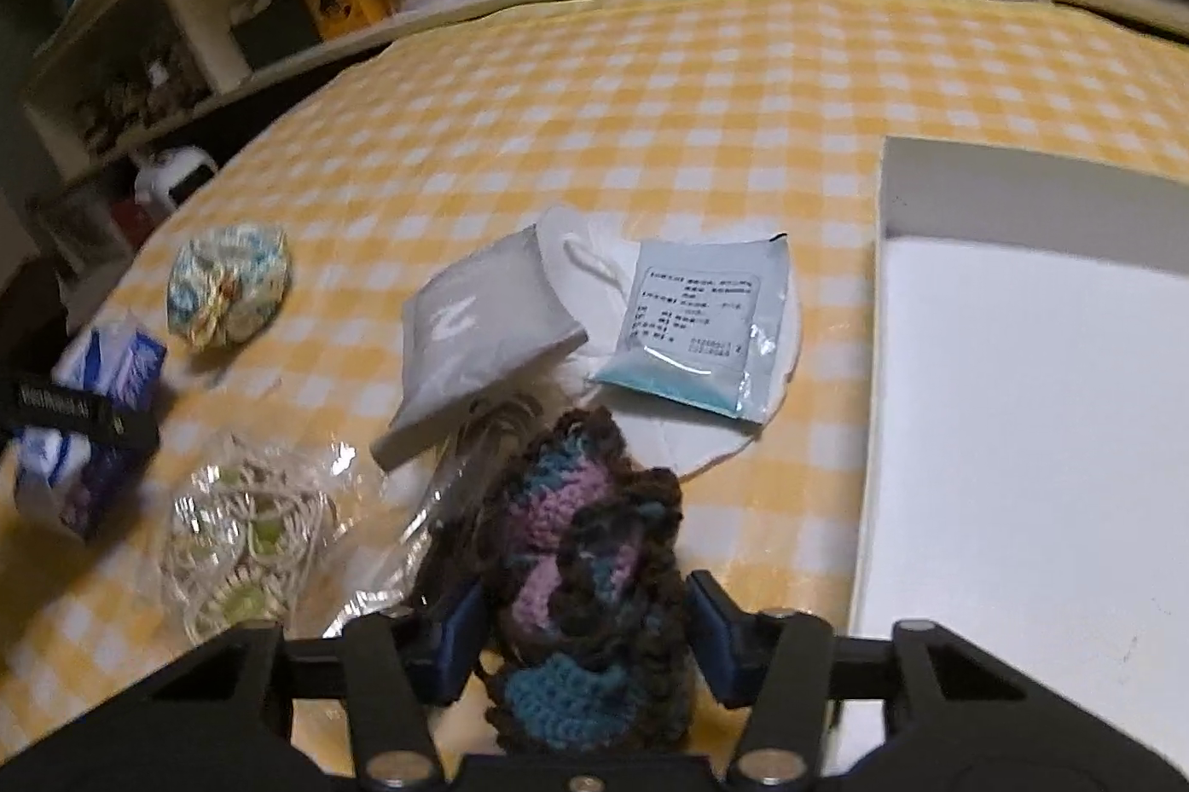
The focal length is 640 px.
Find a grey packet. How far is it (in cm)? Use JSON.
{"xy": [703, 320], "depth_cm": 24.5}
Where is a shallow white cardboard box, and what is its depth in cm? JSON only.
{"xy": [1063, 466], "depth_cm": 17.2}
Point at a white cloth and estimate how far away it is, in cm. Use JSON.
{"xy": [588, 262], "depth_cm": 28.6}
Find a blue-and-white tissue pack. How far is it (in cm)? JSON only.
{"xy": [67, 482], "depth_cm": 23.6}
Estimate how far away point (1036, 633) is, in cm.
14.5
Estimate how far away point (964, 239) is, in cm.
24.4
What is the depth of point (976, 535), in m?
0.17
